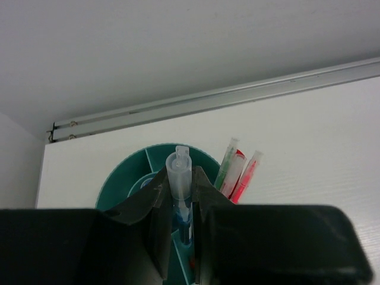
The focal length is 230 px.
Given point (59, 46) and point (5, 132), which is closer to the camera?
point (59, 46)

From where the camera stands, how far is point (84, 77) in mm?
383

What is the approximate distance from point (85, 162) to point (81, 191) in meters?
0.048

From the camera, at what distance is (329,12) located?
35.6 centimetres

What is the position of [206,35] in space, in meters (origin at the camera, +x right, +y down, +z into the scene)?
(0.024, -0.170, 0.357)

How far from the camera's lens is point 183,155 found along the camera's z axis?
10.4cm

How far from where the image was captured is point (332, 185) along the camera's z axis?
0.316 m

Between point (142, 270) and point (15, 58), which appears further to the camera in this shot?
point (15, 58)

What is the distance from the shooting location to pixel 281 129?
36.4cm

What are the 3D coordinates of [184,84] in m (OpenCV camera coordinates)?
(-0.014, -0.115, 0.437)

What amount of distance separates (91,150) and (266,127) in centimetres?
28.7

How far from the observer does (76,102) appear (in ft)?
1.407

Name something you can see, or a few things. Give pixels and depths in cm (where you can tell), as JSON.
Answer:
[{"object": "clear-barrelled blue pen", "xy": [178, 172]}, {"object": "teal tub", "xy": [119, 181], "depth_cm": 26.6}]

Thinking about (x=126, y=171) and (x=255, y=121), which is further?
(x=255, y=121)

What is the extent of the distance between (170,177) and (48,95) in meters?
0.399

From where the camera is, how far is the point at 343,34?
396 mm

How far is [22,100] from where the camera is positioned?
0.405 meters

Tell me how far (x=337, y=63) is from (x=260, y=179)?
30.7cm
